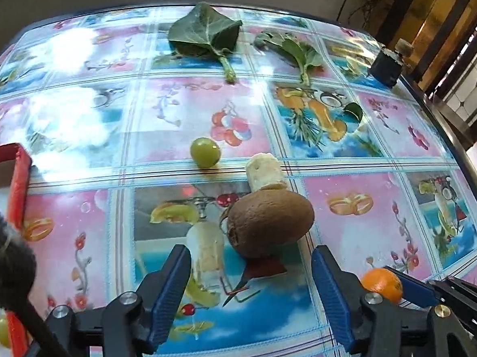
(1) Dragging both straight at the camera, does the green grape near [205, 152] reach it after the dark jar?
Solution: No
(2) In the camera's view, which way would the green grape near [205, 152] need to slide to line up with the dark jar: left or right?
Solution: Right
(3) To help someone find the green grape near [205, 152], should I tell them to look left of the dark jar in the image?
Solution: Yes
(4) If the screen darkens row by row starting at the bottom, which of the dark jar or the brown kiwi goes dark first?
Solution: The brown kiwi
